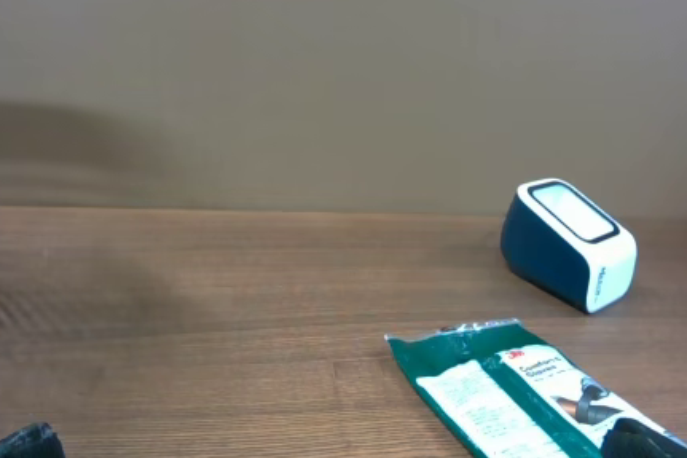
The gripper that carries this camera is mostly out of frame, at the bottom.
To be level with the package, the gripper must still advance 7.8 in.
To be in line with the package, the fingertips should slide 5.1 in to the right.
